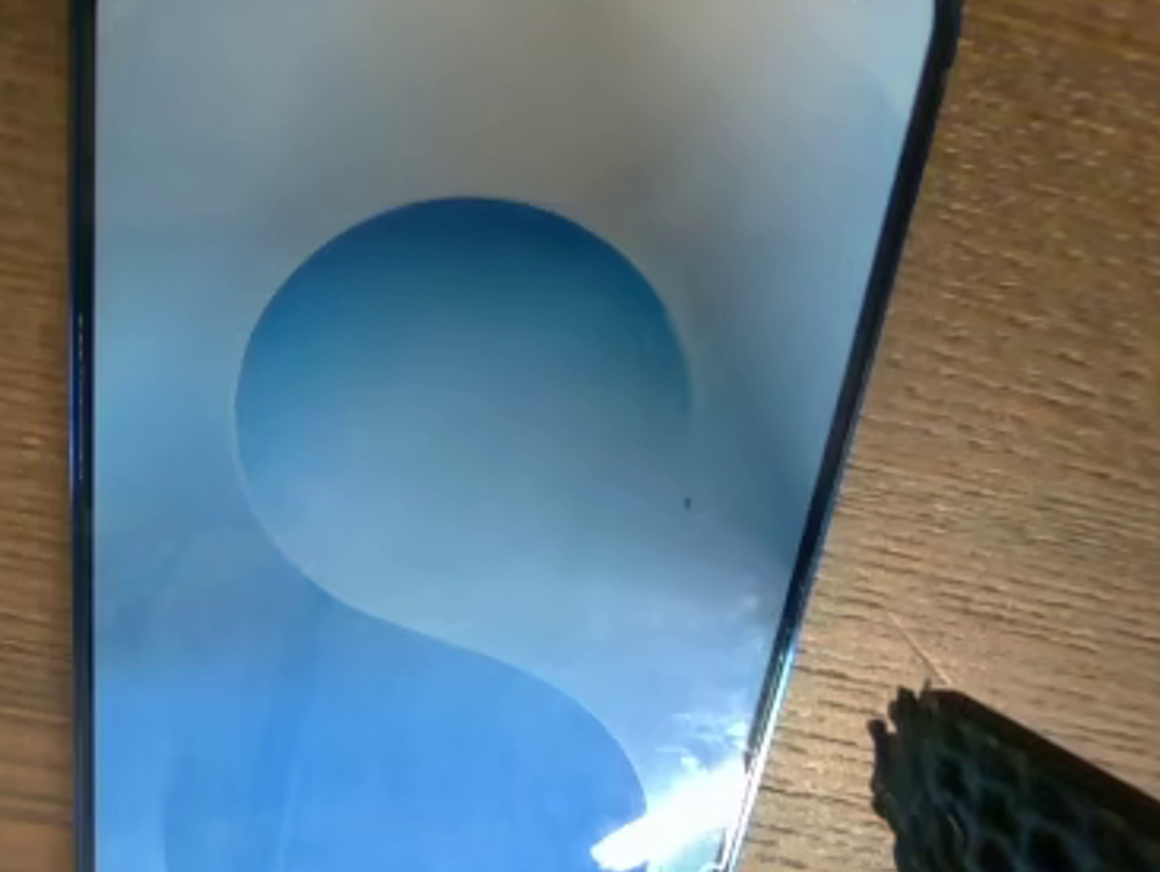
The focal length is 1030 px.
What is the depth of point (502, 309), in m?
0.098
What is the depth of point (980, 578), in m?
0.120
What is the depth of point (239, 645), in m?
0.110
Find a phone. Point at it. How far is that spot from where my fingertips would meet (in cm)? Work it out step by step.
Where the fingertips would meet: pixel (419, 738), depth ≈ 9.5 cm
Phone: pixel (508, 99), depth ≈ 9.2 cm
Forward = object depth - fingertip depth = 9.2 - 9.5 = -0.3 cm
Right of the fingertips ≈ 0.8 cm
Down from the fingertips ≈ -5.8 cm
Straight-line distance = √(forward² + right² + down²) = √((-0.3)² + 0.8² + (-5.8)²) = 5.9 cm
